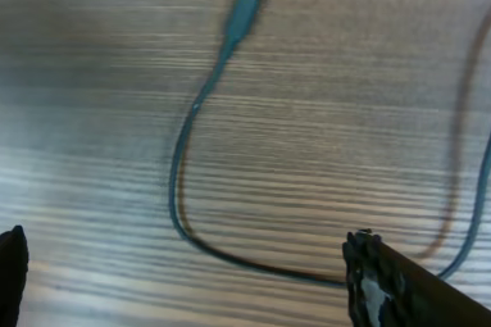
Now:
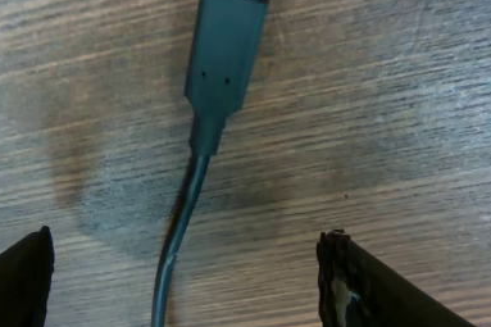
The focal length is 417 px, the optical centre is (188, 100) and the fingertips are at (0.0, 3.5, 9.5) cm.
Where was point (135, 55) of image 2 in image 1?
[208, 11]
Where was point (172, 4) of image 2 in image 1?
out of view
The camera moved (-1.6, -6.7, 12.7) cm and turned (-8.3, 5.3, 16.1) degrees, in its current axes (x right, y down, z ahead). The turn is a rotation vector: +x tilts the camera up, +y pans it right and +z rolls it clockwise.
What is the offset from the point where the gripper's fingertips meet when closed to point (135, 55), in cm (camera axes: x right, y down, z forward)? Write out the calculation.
In image 1: (208, 11)
Lens distortion: small
Without the rotation = (208, 11) rotated by (8.3, -5.3, -16.1) degrees = (135, -51)
Disparity in y = -51 - 55 = -106 px
Pixels from centre = -51 - 100 = -151 px
Depth = (focal length * move down - pixels from centre * move ahead) / disparity = (417 * (-6.7) - (-151) * 12.7) / (-106) = (-2793.9 - (-1917.7)) / (-106) = -876.2 / (-106) = 8.3 cm
Right of the camera = (x - centre x) * depth / focal length = (135 - 188) * 8.3 / 417 = -1.1 cm
Down from the camera = (y - centre y) * depth / focal length = (55 - 100) * 8.3 / 417 = -0.9 cm
From the fingertips = (right, down, depth) - fingertips = (-1.1, -0.9, 8.3) - (0.0, 3.5, 9.5) = (-1.1, -4.4, -1.2) cm
Between the fingers? no
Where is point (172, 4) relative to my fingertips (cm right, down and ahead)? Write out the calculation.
In image 1: out of view, so can't triangulate
Depth by eye: about 7.9 cm
Right of the camera = (x - centre x) * depth / focal length = (172 - 188) * 7.9 / 417 = -0.3 cm
Down from the camera = (y - centre y) * depth / focal length = (4 - 100) * 7.9 / 417 = -1.8 cm
From the fingertips = (right, down, depth) - fingertips = (-0.3, -1.8, 7.9) - (0.0, 3.5, 9.5) = (-0.3, -5.3, -1.6) cm
Between the fingers? no
